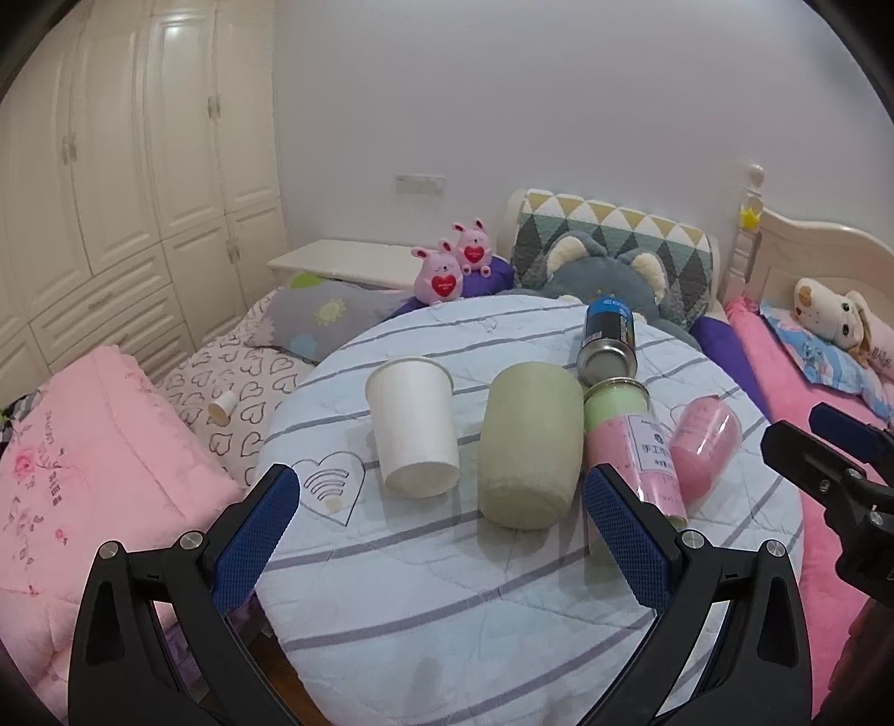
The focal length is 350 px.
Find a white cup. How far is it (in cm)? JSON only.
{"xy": [413, 430], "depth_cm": 22.4}
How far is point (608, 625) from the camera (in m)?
0.150
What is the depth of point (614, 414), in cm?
22.9
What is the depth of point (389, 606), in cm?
17.0
